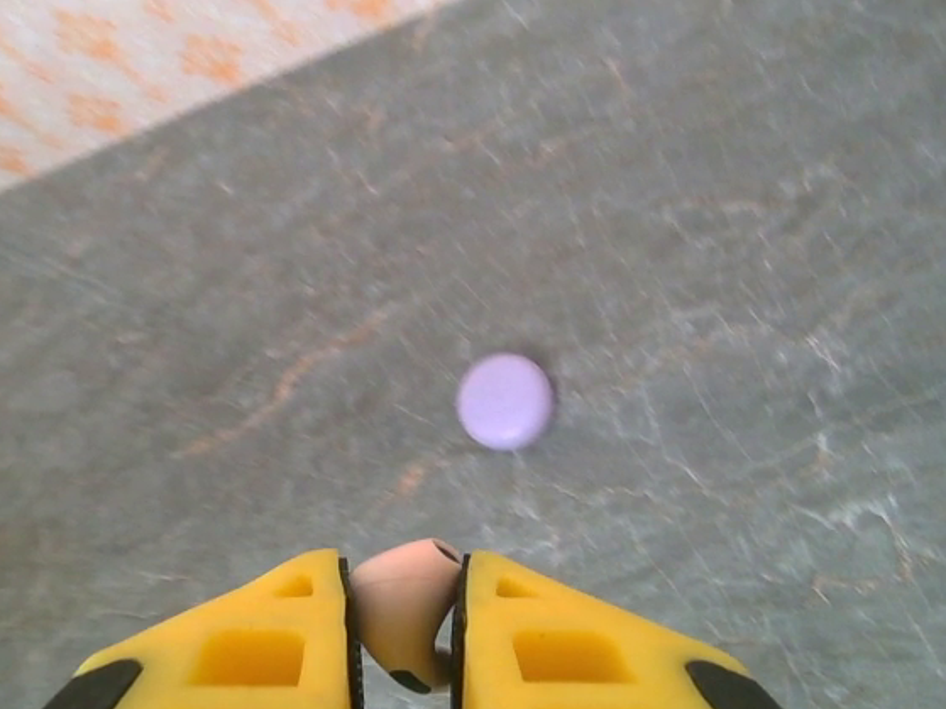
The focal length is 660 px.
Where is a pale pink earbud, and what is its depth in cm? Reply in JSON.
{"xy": [407, 586], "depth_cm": 8.5}
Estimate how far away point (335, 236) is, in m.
0.452
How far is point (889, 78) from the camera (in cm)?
31.5
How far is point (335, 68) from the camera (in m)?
0.513
